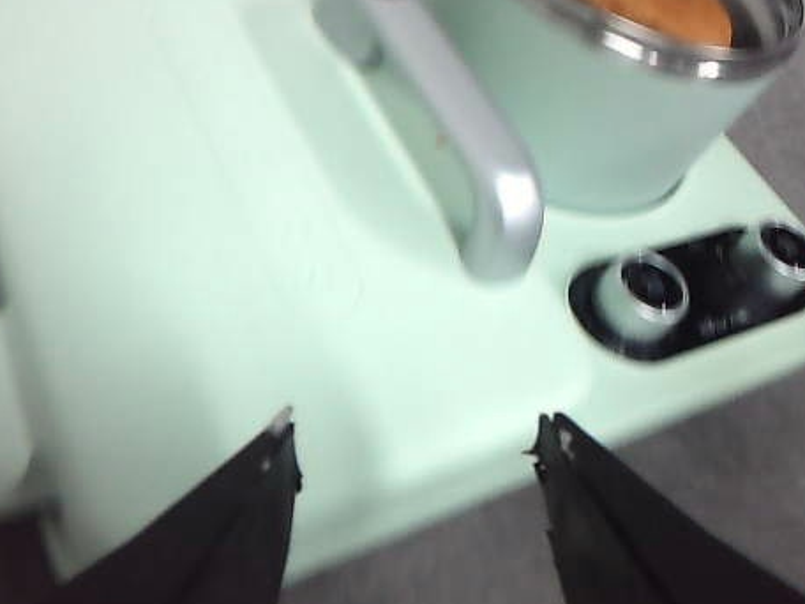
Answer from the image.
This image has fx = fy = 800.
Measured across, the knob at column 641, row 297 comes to 3.3 cm.
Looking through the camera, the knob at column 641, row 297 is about 30.7 cm away.
